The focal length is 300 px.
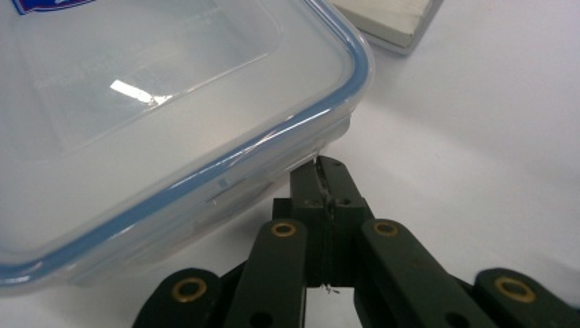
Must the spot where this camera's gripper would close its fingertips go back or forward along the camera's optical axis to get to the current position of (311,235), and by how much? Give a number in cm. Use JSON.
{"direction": "back", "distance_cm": 3.4}

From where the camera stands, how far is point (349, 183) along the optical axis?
0.09 metres

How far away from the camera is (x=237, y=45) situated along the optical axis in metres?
0.18

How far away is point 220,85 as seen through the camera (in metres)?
0.17

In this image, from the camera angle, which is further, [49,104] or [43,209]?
[49,104]

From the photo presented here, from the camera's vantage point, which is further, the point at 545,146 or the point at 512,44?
the point at 512,44

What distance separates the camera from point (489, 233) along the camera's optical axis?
14.3 centimetres

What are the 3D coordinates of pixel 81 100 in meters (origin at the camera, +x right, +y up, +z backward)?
(-0.115, 0.035, -0.164)

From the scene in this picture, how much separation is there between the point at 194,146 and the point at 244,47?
71 millimetres

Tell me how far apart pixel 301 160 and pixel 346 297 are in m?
0.06

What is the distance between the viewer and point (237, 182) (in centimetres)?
9.4

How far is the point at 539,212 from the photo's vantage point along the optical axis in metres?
0.15

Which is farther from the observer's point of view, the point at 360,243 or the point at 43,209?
the point at 43,209

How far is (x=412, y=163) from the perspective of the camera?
156 mm

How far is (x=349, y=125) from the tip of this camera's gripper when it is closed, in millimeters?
60

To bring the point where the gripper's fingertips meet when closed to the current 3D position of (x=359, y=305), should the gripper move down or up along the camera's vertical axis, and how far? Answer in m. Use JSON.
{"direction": "down", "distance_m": 0.029}

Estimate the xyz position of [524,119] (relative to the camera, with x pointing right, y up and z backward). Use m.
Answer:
(0.135, 0.025, -0.169)

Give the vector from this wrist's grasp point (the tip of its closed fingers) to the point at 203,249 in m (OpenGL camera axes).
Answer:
(-0.048, -0.032, -0.021)

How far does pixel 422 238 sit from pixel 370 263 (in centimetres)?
8.8

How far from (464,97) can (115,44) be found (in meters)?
0.21

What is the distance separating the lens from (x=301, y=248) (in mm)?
65

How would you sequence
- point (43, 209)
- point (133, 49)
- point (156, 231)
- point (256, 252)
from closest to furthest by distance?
point (256, 252), point (156, 231), point (43, 209), point (133, 49)

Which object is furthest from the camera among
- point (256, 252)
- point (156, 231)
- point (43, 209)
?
point (43, 209)

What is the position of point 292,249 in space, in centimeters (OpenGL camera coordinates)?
(0.1, -1.9, -6.5)

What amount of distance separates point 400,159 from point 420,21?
8.7 cm

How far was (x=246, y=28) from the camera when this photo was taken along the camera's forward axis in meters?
0.18

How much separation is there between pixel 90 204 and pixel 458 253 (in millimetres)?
169
